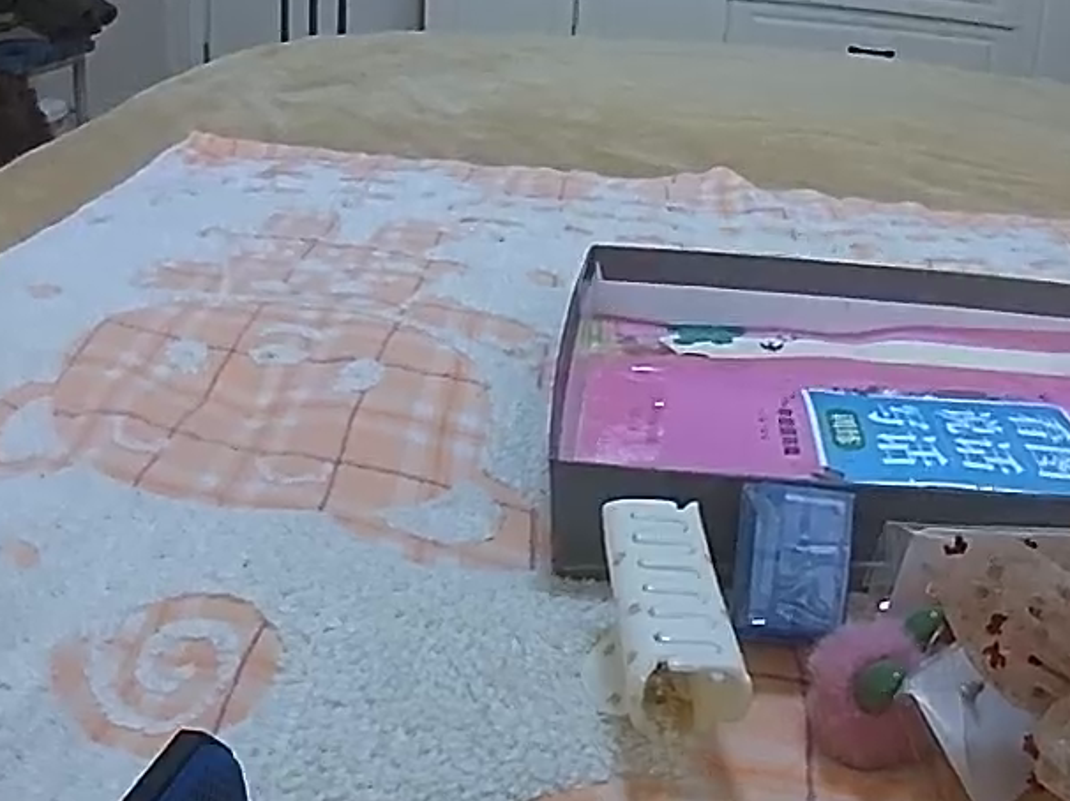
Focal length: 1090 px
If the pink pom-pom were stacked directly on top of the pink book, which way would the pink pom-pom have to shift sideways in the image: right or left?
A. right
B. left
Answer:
B
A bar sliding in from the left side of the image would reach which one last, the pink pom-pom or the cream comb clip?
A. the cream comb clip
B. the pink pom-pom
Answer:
B
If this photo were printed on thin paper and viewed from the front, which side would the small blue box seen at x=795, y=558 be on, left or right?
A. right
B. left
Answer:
A
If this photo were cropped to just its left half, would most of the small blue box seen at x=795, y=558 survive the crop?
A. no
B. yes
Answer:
A
